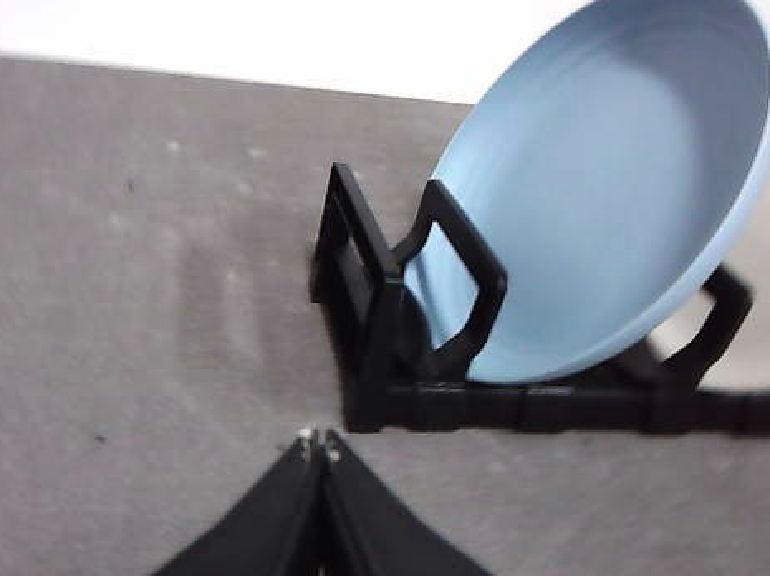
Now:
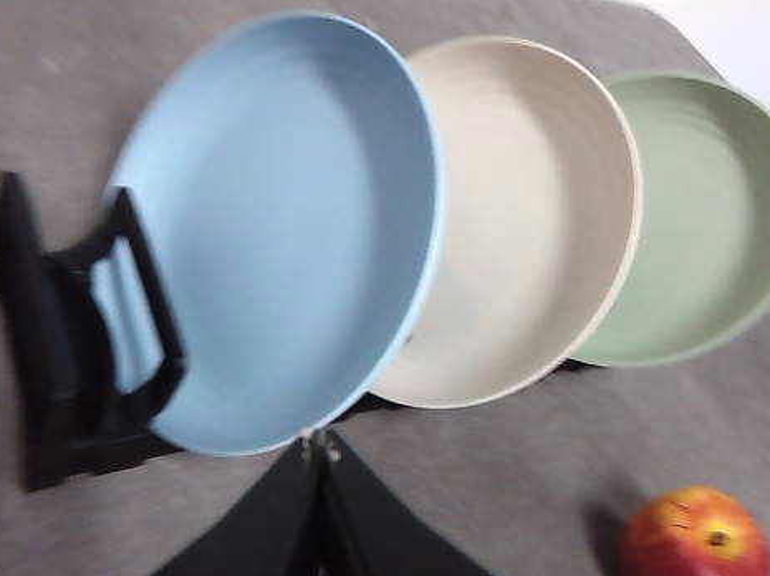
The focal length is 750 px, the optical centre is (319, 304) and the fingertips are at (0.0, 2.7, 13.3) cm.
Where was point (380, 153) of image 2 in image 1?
[705, 96]
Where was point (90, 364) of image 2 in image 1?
[405, 323]
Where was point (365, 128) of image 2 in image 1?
[685, 81]
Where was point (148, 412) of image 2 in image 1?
[466, 353]
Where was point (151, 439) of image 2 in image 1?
[468, 396]
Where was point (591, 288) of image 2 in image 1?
out of view
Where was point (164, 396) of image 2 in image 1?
[484, 328]
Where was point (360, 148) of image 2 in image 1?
[679, 102]
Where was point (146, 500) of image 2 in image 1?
[464, 460]
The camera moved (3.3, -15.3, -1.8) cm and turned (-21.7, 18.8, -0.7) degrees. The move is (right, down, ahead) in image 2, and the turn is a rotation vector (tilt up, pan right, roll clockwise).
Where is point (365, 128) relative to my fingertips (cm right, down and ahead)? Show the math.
In image 1: (685, 81)
Lens distortion: small
With the camera's turn undone = (685, 81) rotated by (21.7, -18.8, 0.7) degrees = (458, -236)
Parallax in y = -236 - 128 = -364 px
Pixels from centre = -236 - 304 = -540 px
Depth = (focal length * move down - pixels from centre * move ahead) / parallax = (750 * (-15.3) - (-540) * (-1.8)) / (-364) = (-11475 - 972) / (-364) = -12447 / (-364) = 34.2 cm
Right of the camera = (x - centre x) * depth / focal length = (365 - 319) * 34.2 / 750 = 2.1 cm
Down from the camera = (y - centre y) * depth / focal length = (128 - 304) * 34.2 / 750 = -8.0 cm
From the fingertips = (right, down, depth) - fingertips = (2.1, -8.0, 34.2) - (0.0, 2.7, 13.3) = (2.1, -10.7, 20.9) cm
Is that point where the fingertips would close? no
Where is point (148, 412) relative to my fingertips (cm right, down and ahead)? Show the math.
In image 1: (466, 353)
Lens distortion: small
With the camera's turn undone = (466, 353) rotated by (21.7, -18.8, 0.7) degrees = (217, 59)
Parallax in y = 59 - 412 = -353 px
Pixels from centre = 59 - 304 = -245 px
Depth = (focal length * move down - pixels from centre * move ahead) / parallax = (750 * (-15.3) - (-245) * (-1.8)) / (-353) = (-11475 - 441) / (-353) = -11916 / (-353) = 33.8 cm
Right of the camera = (x - centre x) * depth / focal length = (148 - 319) * 33.8 / 750 = -7.7 cm
Down from the camera = (y - centre y) * depth / focal length = (412 - 304) * 33.8 / 750 = 4.9 cm
From the fingertips = (right, down, depth) - fingertips = (-7.7, 4.9, 33.8) - (0.0, 2.7, 13.3) = (-7.7, 2.2, 20.5) cm
Is that point where the fingertips would close? no
